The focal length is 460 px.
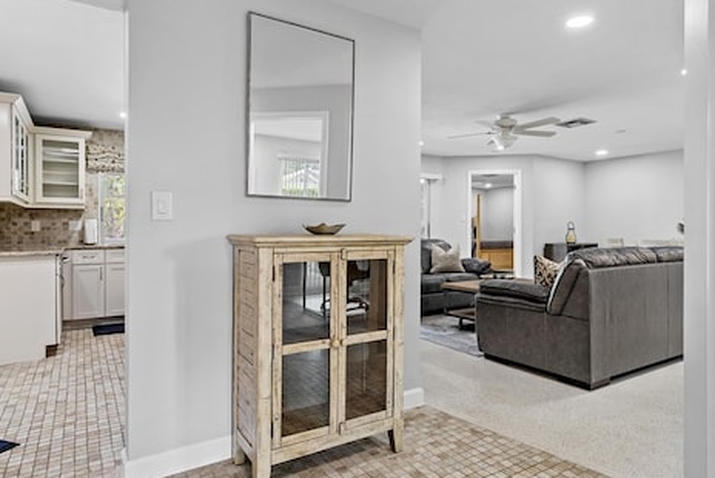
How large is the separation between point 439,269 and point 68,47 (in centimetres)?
469

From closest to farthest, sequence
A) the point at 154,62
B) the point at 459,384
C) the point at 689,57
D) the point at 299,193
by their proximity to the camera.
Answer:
1. the point at 689,57
2. the point at 154,62
3. the point at 299,193
4. the point at 459,384

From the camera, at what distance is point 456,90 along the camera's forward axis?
4.48 m

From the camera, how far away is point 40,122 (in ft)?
17.6

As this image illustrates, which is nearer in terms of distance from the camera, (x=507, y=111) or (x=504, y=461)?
(x=504, y=461)

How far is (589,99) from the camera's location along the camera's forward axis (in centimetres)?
470

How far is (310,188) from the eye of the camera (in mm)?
2526

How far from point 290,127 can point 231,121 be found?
0.33 m

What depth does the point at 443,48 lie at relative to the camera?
3381 millimetres

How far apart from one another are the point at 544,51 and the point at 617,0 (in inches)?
33.9

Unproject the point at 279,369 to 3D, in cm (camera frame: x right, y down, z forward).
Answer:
(-33, 54, 197)

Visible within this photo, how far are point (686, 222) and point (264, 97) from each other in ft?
6.37

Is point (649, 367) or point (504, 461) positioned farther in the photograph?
point (649, 367)

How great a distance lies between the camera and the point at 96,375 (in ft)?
11.6

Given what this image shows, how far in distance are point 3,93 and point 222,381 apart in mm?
3418

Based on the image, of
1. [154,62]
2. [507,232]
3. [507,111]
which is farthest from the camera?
[507,232]

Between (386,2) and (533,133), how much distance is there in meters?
3.39

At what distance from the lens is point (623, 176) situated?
8440 millimetres

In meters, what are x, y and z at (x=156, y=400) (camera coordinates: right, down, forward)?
(-0.90, 0.72, 2.11)

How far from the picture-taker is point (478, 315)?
3928 mm

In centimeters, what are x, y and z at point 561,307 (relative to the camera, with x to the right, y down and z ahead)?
(146, 48, 328)

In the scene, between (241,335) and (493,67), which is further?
(493,67)

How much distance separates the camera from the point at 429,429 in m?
2.55
